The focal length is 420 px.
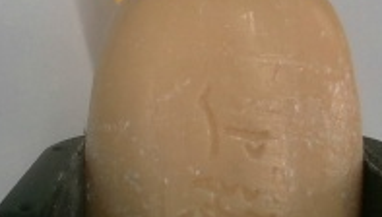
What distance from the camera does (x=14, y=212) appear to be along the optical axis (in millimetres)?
63

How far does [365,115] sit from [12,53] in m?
0.179

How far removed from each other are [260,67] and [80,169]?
0.134ft

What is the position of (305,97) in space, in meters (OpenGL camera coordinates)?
(0.021, 0.002, -0.077)

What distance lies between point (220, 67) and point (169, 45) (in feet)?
0.033

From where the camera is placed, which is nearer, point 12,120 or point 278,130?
point 278,130

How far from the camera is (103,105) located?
0.081m

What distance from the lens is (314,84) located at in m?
0.079

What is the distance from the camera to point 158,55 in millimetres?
78

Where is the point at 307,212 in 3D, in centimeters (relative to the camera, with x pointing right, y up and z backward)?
(2.1, -1.9, -7.5)

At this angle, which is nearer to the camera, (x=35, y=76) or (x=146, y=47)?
(x=146, y=47)

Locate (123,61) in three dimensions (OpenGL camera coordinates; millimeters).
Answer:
(-13, 9, -80)

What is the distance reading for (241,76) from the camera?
0.076 meters

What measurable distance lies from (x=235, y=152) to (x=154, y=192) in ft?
0.053

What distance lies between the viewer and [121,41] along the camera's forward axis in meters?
0.083

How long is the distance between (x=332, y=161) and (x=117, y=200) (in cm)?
4.0

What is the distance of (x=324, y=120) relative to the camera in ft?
0.256

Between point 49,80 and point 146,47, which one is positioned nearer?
point 146,47

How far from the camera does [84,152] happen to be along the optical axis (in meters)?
0.087

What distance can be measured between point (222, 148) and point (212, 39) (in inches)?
0.78

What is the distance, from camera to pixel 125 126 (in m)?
0.077
